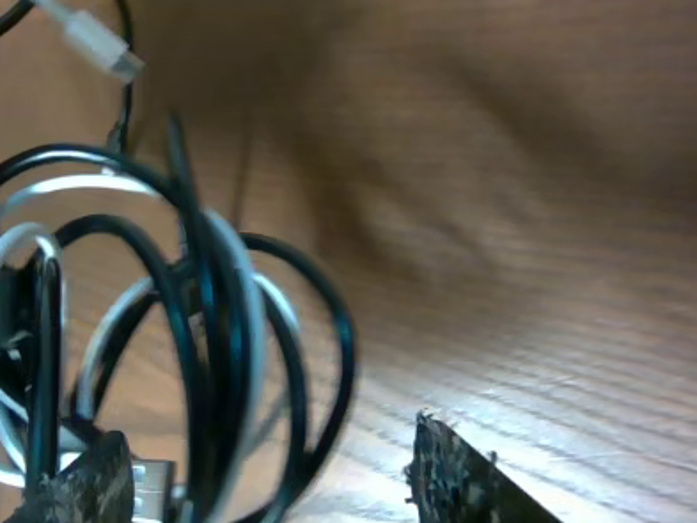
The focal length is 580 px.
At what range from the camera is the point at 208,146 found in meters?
0.245

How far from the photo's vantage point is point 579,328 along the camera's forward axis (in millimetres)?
172

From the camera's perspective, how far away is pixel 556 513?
172 mm

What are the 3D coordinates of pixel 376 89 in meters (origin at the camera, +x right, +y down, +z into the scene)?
(0.009, -0.060, 0.208)

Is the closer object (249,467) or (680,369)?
(680,369)

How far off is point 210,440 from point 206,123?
0.165 metres

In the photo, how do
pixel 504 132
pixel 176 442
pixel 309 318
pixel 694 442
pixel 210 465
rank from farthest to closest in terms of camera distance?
pixel 176 442 > pixel 309 318 > pixel 504 132 > pixel 694 442 > pixel 210 465

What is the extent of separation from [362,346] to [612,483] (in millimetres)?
82

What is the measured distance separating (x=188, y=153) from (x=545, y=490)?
187mm

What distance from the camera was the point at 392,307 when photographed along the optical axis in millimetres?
200

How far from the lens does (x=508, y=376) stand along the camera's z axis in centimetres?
18.0

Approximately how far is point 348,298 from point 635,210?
90mm

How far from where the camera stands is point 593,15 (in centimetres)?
17.7

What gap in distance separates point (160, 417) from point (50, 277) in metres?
0.142

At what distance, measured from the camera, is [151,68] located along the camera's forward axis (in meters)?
0.266

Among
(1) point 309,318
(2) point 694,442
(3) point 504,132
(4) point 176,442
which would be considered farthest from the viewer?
(4) point 176,442

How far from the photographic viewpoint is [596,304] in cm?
17.1

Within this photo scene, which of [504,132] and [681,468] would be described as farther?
[504,132]

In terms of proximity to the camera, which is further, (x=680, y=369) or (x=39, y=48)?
(x=39, y=48)

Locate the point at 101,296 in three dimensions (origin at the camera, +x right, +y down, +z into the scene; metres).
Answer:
(-0.124, 0.018, 0.275)

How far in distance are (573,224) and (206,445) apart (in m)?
0.120

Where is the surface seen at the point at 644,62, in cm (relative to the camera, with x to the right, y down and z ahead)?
(7.8, -5.3, 17.0)

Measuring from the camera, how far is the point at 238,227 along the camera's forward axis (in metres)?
0.235
